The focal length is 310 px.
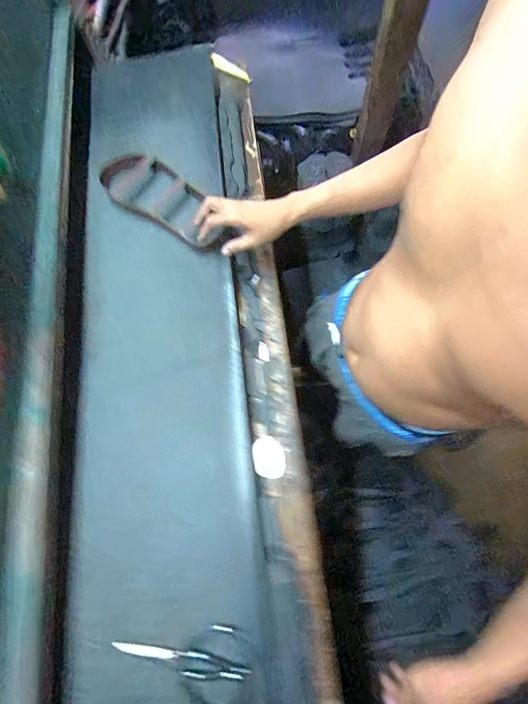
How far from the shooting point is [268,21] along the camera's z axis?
146.0 centimetres

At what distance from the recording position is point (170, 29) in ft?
5.408

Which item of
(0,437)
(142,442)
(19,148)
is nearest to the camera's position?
(0,437)

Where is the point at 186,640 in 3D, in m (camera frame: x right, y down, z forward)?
(-0.111, 0.413, 0.450)

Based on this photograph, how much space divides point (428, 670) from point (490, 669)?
0.261 feet

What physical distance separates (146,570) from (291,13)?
7.694 feet

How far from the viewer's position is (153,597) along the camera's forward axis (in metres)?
0.465

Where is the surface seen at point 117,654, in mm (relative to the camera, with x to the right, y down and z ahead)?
(-210, 433, 451)

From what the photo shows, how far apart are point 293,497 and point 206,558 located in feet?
0.529

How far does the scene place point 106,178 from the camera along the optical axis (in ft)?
2.047

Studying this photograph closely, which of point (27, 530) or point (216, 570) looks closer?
point (27, 530)

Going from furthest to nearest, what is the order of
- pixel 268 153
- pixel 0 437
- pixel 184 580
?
1. pixel 268 153
2. pixel 184 580
3. pixel 0 437

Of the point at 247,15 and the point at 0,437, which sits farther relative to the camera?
the point at 247,15

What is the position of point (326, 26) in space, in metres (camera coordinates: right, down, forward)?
(0.334, -1.730, 1.672)

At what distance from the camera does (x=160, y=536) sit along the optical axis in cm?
48.8

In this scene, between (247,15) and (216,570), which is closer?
(216,570)

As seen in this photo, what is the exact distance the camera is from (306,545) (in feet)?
1.647

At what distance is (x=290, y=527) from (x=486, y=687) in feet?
0.929

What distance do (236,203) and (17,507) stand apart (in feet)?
1.751

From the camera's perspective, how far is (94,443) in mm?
544

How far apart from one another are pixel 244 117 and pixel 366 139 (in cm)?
67.2

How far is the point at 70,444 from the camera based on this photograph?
0.540 m

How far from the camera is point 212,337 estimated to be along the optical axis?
579 mm
